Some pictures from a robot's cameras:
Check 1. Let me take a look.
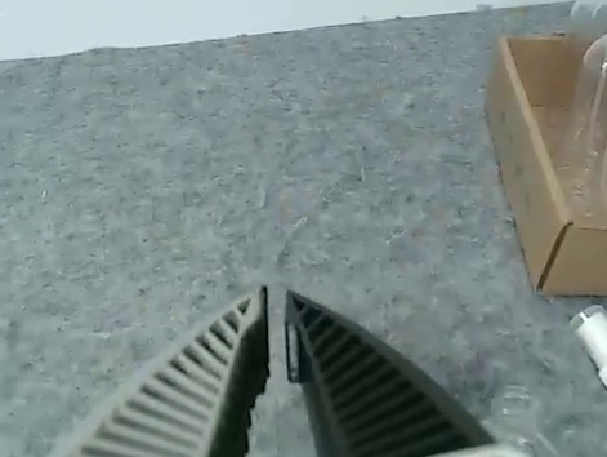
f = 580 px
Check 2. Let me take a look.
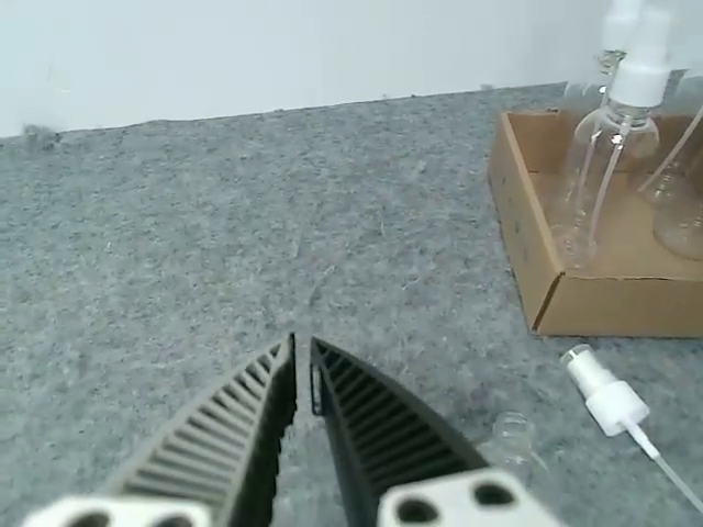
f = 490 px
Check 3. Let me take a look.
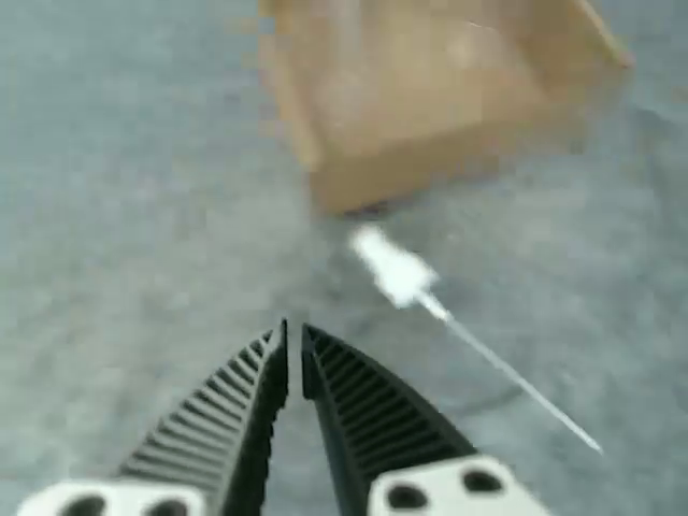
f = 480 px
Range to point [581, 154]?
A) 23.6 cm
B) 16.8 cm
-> A
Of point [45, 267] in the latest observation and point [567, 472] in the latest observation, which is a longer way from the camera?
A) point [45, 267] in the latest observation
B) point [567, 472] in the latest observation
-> A
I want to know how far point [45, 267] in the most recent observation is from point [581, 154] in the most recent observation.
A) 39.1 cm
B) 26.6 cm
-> B
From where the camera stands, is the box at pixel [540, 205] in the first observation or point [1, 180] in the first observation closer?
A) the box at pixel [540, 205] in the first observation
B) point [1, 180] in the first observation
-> A
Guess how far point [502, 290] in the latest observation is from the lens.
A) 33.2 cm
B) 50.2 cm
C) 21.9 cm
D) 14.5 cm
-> C
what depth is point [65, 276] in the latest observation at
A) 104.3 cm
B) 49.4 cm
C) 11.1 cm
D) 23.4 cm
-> D
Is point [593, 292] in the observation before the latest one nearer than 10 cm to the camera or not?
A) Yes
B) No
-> B
